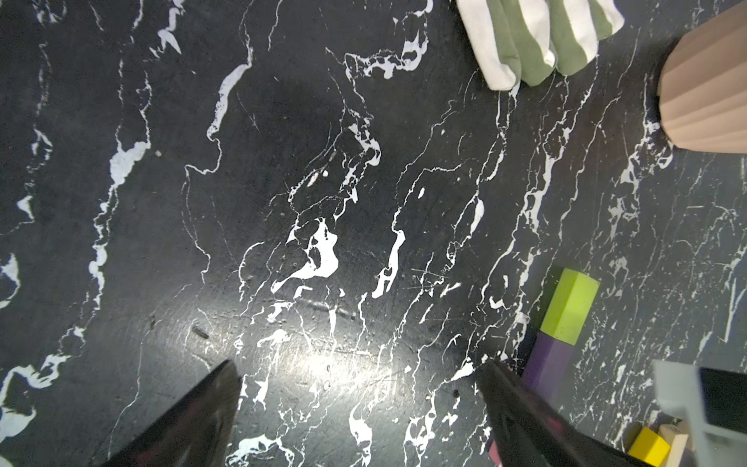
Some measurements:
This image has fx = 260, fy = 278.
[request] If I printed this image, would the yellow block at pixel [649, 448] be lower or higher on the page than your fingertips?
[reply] Lower.
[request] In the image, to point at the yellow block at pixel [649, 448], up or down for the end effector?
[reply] Down.
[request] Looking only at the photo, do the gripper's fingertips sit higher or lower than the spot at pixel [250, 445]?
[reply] Higher.
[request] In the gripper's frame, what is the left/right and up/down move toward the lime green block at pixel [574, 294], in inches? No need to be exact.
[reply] 7 inches right, 3 inches down.
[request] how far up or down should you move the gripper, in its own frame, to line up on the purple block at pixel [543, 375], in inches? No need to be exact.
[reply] 5 inches down.
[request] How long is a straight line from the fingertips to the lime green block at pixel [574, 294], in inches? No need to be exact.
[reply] About 9 inches.
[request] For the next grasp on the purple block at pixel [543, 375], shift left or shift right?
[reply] Right.
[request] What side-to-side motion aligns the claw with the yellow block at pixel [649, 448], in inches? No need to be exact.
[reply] 13 inches right.
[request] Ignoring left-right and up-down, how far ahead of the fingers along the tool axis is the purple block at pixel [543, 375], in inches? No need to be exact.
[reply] About 4 inches.
